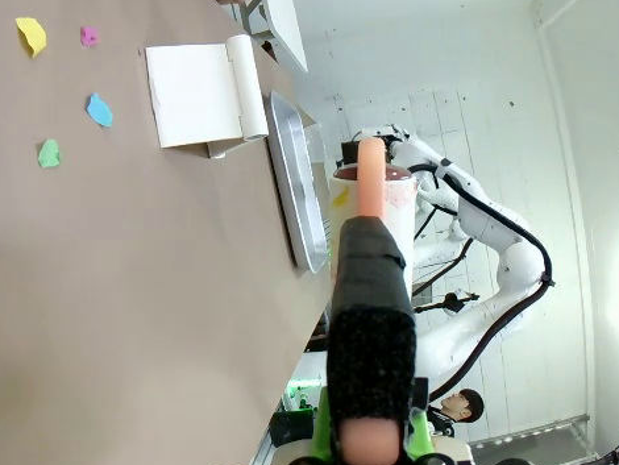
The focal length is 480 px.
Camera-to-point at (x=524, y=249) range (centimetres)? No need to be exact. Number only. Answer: 106
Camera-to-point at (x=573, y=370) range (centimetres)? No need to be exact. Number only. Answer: 379
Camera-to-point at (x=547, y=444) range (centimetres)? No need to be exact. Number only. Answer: 374
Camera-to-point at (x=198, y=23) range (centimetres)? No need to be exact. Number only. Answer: 59
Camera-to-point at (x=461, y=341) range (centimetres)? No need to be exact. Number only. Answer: 102
